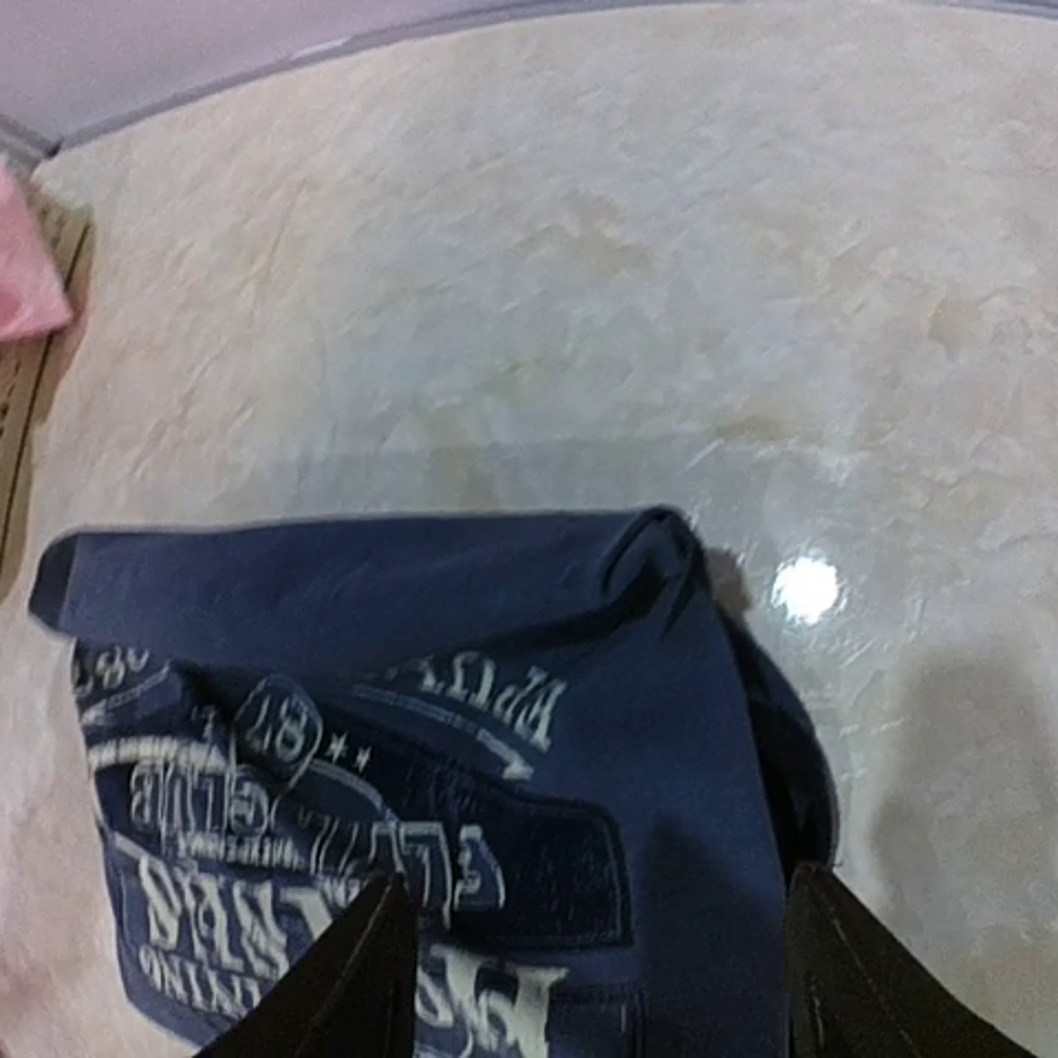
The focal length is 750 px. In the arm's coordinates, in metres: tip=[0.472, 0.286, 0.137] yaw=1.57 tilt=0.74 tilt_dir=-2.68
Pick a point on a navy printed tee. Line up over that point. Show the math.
Navy printed tee: at (516, 715)
Spot straight below the gripper: (737, 811)
Error right in the picture ≈ -0.060 m
Error up in the picture ≈ 0.025 m
Picture right, in the arm's axes = (cos(yaw), sin(yaw)) = (cos(1.57), sin(1.57)) = (0.001, 1.000)
Picture up, in the arm's axes = (-sin(yaw), cos(yaw)) = (-1.000, 0.001)
Move = error right × picture right + error up × picture up = -0.060 × (0.001, 1.000) + 0.025 × (-1.000, 0.001) = (-0.025, -0.060) m
Target = tip + move = (0.472, 0.286) + (-0.025, -0.060) = (0.447, 0.226) m
Length of the move = √((-0.025)² + (-0.060)²) = 0.065 m
Already lined up (within 0.02 m)? 0.065 ≥ 0.02, so no
